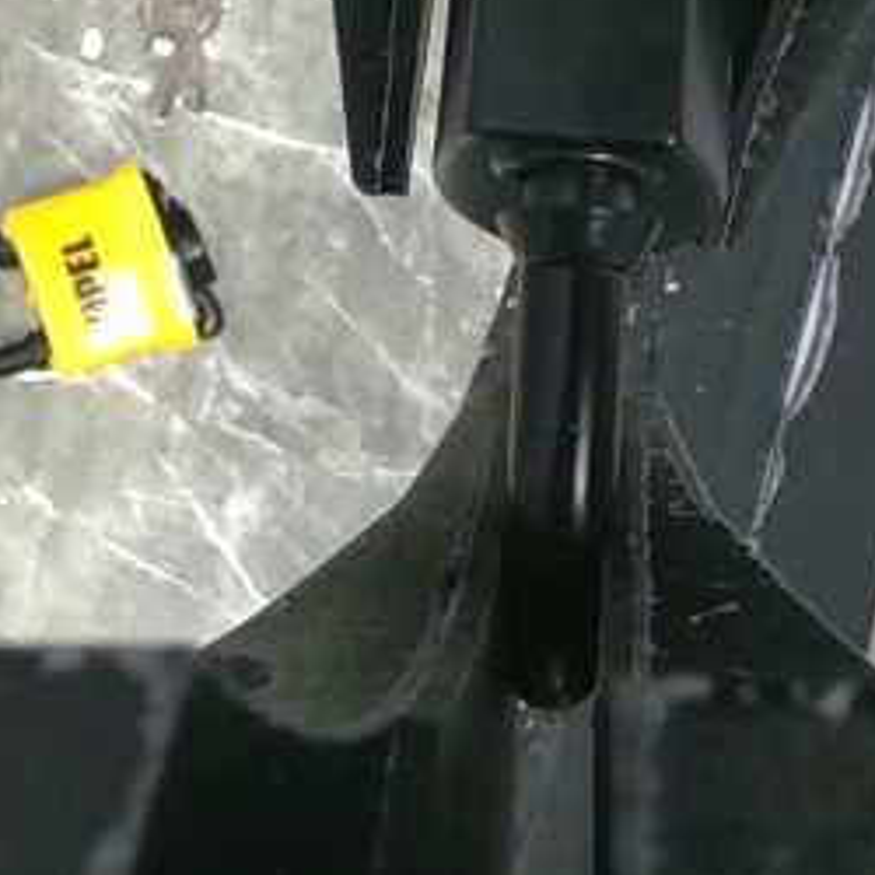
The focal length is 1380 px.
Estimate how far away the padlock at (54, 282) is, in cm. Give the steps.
Actual size ~ 4.2 cm
Opposite edges: (24, 204), (87, 367)
Size in the image = sqrt((87 - 24)**2 + (367 - 204)**2) = 175 px
Distance from the camera = focal length * actual size / size in the image = 1380 * 4.2 / 175 = 33.1 cm
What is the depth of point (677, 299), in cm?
44.0
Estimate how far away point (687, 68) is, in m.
0.100
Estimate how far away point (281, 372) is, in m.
0.379
